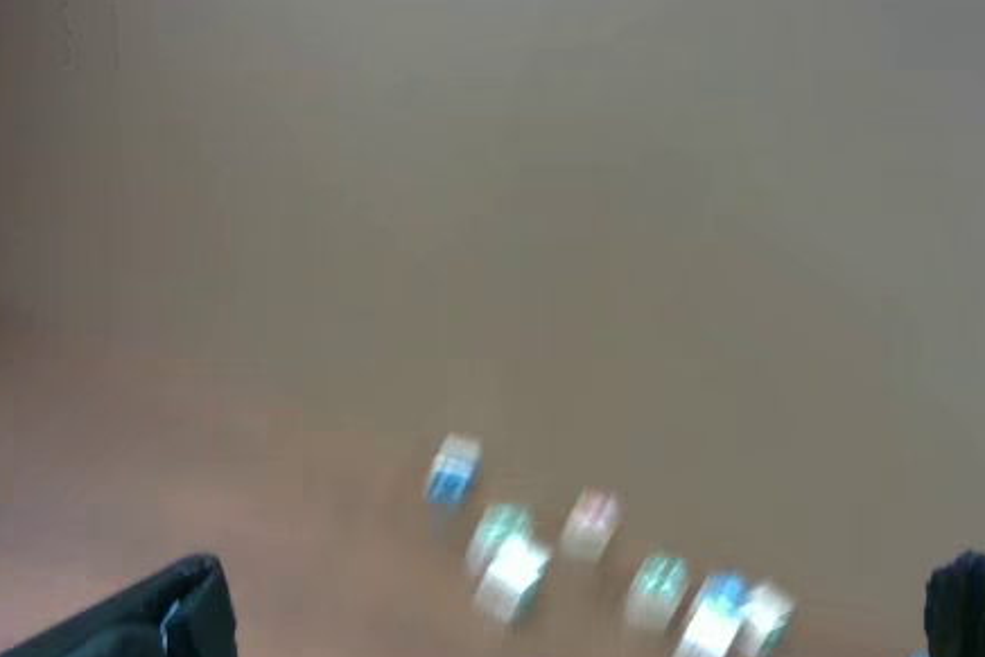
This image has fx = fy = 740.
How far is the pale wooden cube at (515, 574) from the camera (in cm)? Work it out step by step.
Actual size ≈ 5.9 cm
Endpoints: (494, 617), (532, 540)
Size in the image = sqrt((532 - 494)^2 + (617 - 540)^2) = 86 px
Distance from the camera = focal length * actual size / size in the image = 740 * 5.9 / 86 = 50.8 cm
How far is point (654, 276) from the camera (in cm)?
60.7
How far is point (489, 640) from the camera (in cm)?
46.4
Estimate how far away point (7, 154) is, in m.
0.593
